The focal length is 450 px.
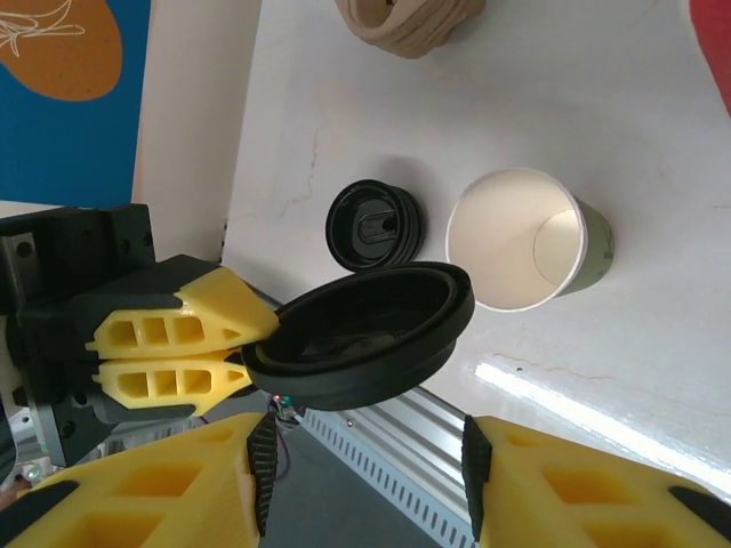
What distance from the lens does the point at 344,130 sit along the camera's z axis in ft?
1.757

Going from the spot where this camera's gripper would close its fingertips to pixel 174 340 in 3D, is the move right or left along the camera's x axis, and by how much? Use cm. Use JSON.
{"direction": "left", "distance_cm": 7.1}

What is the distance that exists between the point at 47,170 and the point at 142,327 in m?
0.595

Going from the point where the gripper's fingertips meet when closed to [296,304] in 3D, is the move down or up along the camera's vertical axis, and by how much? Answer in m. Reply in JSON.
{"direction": "up", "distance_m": 0.020}

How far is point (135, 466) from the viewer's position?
6.9 cm

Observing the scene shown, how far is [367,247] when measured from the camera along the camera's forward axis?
45.1 cm

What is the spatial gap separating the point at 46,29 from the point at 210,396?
0.641 m

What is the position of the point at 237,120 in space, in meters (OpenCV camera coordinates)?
(-0.213, -0.260, 0.755)

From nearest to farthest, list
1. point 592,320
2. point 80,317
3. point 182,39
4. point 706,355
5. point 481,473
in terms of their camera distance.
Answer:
point 481,473 → point 80,317 → point 706,355 → point 592,320 → point 182,39

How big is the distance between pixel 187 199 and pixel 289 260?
27.0 centimetres

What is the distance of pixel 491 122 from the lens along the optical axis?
1.299 ft

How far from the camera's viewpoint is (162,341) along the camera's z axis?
6.57 inches

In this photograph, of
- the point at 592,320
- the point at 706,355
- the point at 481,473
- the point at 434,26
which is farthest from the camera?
the point at 434,26

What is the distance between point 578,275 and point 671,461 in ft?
0.511

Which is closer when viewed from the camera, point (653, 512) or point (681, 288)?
point (653, 512)

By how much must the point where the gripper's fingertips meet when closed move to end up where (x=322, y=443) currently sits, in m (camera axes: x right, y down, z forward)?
(-0.052, 0.179, 0.467)

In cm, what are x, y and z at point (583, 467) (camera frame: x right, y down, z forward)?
(3.5, 3.1, 7.0)

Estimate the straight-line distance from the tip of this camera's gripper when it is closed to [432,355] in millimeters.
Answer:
55

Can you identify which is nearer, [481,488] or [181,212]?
[481,488]

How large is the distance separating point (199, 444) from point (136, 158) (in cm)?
72.2

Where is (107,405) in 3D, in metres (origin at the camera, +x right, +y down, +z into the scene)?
(-0.099, 0.051, 0.173)

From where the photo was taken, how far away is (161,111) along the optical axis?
694mm

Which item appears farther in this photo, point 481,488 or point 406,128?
point 406,128

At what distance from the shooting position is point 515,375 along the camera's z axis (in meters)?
0.379

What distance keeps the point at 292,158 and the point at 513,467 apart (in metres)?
0.586

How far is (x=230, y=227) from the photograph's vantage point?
2.406 feet

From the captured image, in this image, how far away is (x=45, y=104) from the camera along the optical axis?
1.940ft
